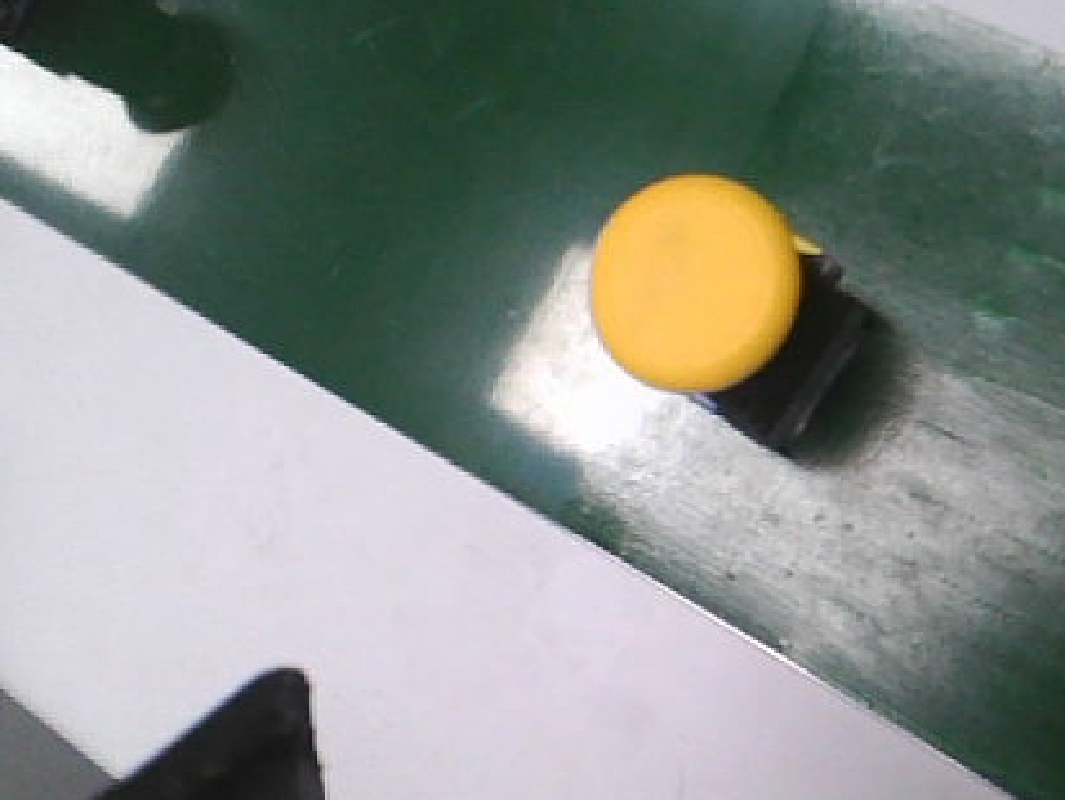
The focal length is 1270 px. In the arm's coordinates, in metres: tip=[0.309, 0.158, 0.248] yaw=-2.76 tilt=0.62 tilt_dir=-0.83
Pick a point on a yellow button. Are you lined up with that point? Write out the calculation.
Yellow button: pixel (697, 274)
Spot straight below the gripper: (925, 715)
Offset right in the picture ≈ -0.024 m
Offset up in the picture ≈ 0.074 m
Picture right, in the arm's axes = (cos(yaw), sin(yaw)) = (cos(-2.76), sin(-2.76)) = (-0.928, -0.372)
Picture up, in the arm's axes = (-sin(yaw), cos(yaw)) = (0.372, -0.928)
Move = offset right × picture right + offset up × picture up = -0.024 × (-0.928, -0.372) + 0.074 × (0.372, -0.928) = (0.050, -0.060) m
Target = tip + move = (0.309, 0.158) + (0.050, -0.060) = (0.359, 0.098) m
Length of the move = √(0.050² + (-0.060)²) = 0.078 m
Lined up (within 0.02 m)? 0.078 ≥ 0.02, so no
